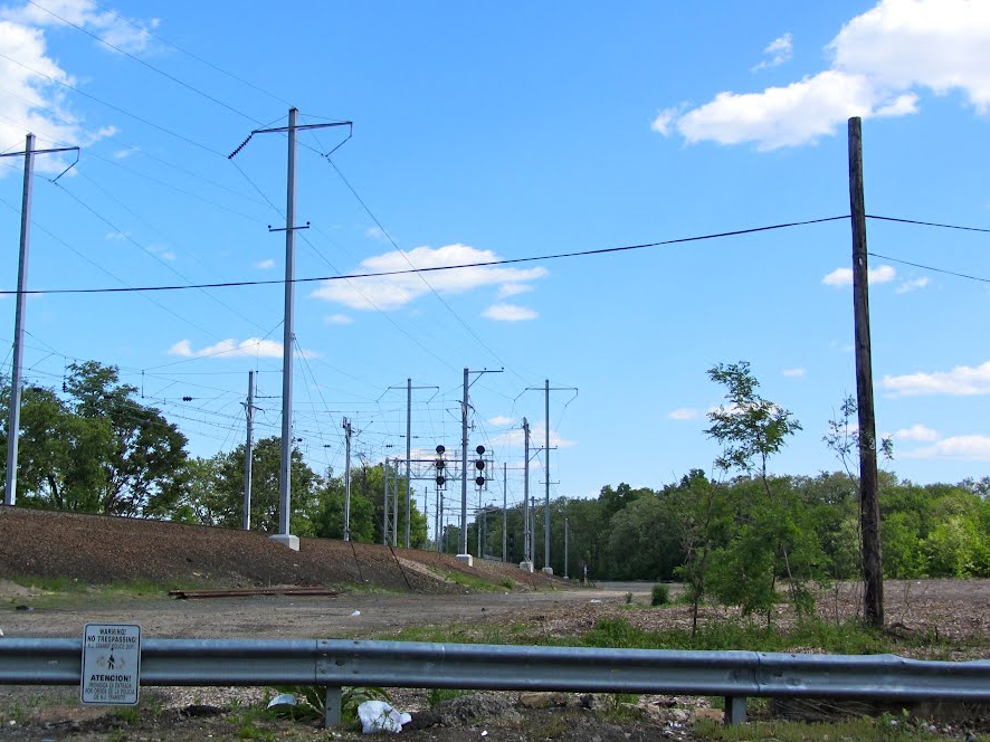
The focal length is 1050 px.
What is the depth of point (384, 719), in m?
7.863
